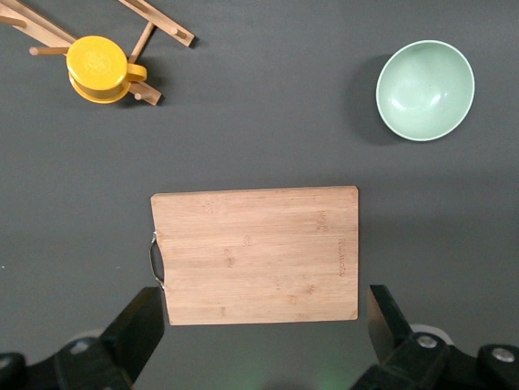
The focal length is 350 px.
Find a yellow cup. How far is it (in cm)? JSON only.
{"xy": [100, 73], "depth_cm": 42.9}
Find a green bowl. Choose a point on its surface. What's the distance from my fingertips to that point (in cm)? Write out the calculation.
Where the fingertips would meet: pixel (266, 308), depth ~ 16.4 cm
Green bowl: pixel (424, 94), depth ~ 52.0 cm
Ahead = object depth - fingertip depth = 52.0 - 16.4 = 35.6 cm
Right of the fingertips ~ 21.2 cm
Down from the fingertips ~ -18.2 cm
Straight-line distance = sqrt(ahead**2 + right**2 + down**2) = sqrt(35.6**2 + 21.2**2 + (-18.2)**2) = 45.3 cm
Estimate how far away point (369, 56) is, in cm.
52.2
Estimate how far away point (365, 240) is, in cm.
59.0
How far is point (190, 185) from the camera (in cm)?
57.1
